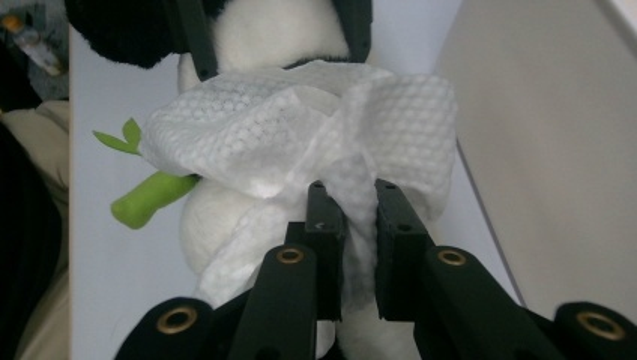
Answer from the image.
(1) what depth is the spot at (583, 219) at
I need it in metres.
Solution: Approximately 0.156 metres.
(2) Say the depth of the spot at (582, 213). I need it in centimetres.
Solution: The depth is 15.6 centimetres.
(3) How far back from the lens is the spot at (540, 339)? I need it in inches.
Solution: Around 1.8 inches.
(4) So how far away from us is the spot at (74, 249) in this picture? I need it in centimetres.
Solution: 22.4 centimetres.
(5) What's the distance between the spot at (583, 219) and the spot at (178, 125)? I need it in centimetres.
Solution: That's roughly 18.6 centimetres.
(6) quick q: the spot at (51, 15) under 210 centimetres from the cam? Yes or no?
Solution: yes
